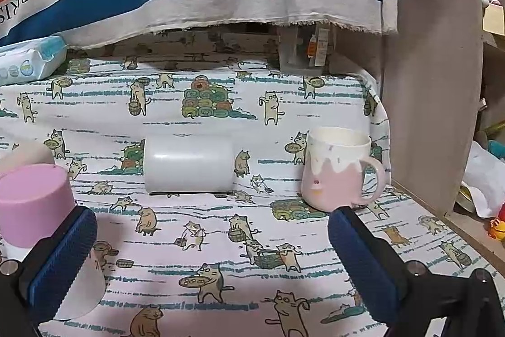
Work out how long the white cup at (179, 164) is.
It's 11.0 cm long.
Tell me the width of the white cup at (179, 164) in the real world.
Around 7.2 cm, I'd say.
How distant is the white cup at (179, 164) from the beige square cup at (31, 151)?
Looks like 20.2 cm.
